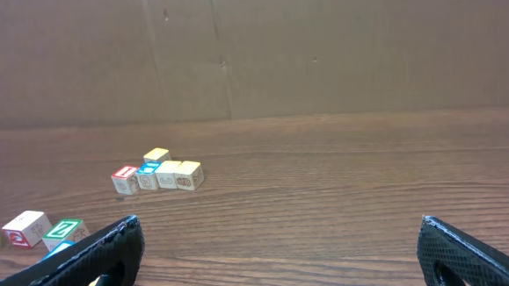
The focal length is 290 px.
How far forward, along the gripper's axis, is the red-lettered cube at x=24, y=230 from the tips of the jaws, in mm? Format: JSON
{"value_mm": 181}
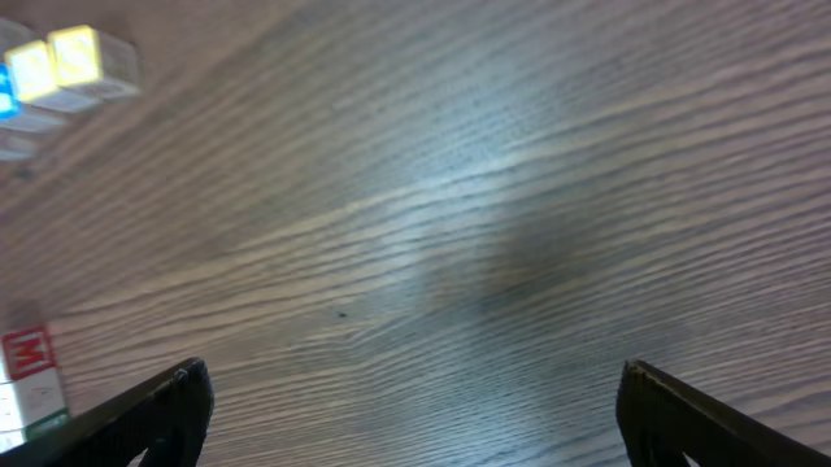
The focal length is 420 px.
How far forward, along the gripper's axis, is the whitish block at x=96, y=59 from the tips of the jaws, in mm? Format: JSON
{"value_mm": 185}
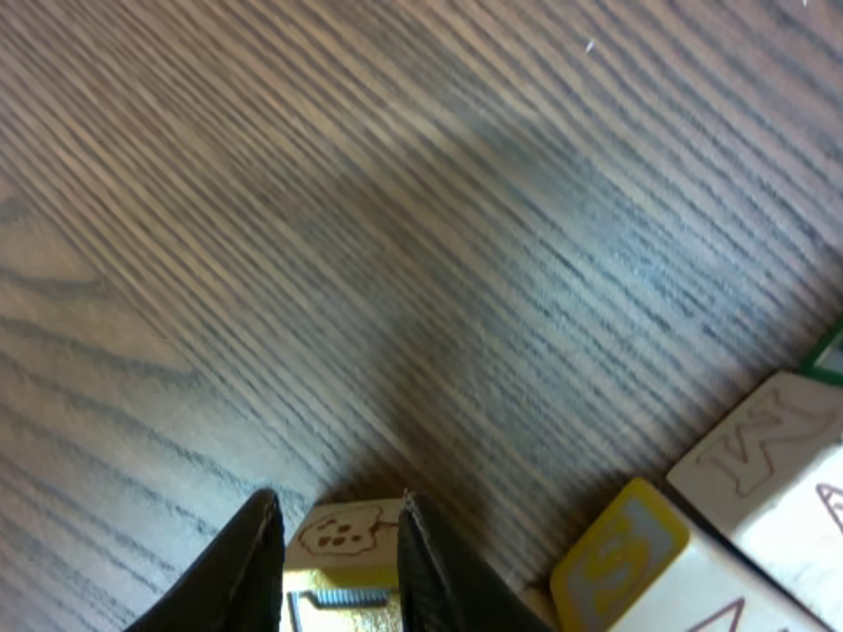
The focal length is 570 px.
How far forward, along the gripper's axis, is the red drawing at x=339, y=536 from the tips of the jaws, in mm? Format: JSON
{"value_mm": 14}
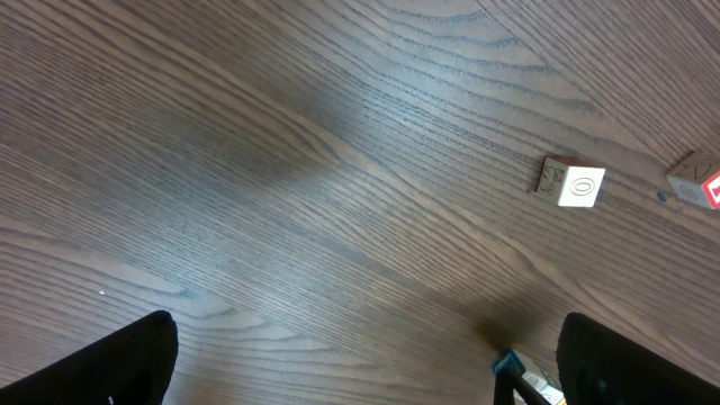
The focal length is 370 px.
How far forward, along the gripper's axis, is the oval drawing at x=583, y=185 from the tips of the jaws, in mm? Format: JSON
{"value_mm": 173}
